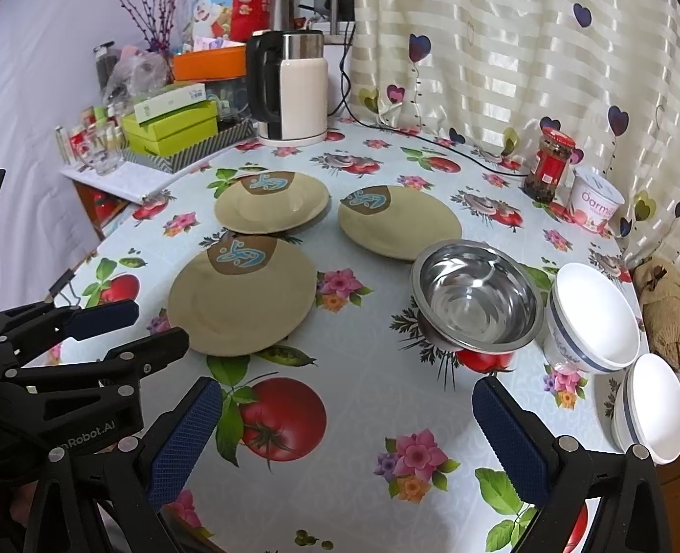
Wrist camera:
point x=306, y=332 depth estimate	26 centimetres.
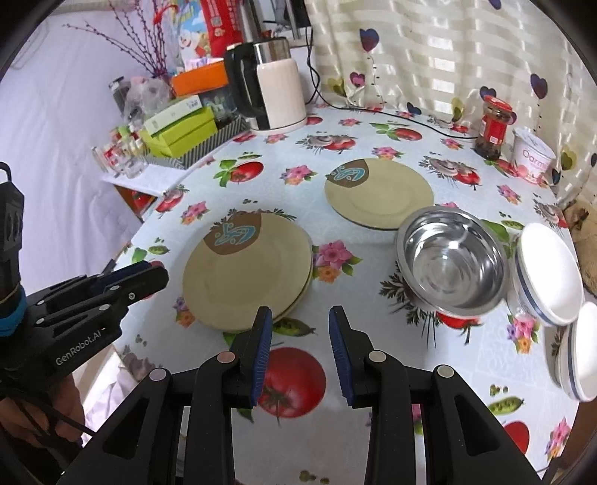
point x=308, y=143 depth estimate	42 centimetres.
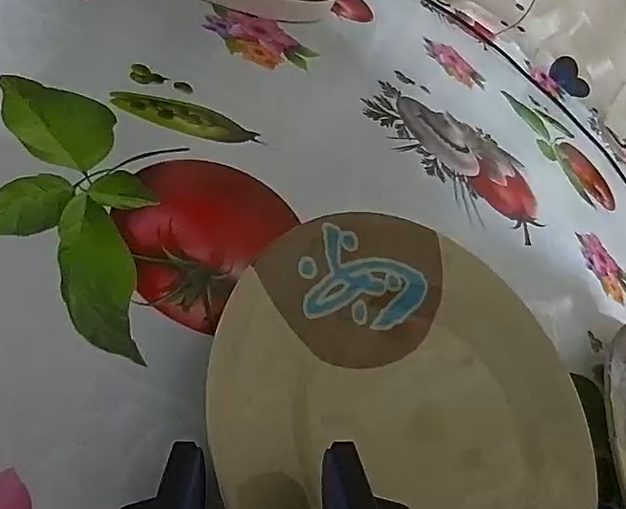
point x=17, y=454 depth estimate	10 centimetres.
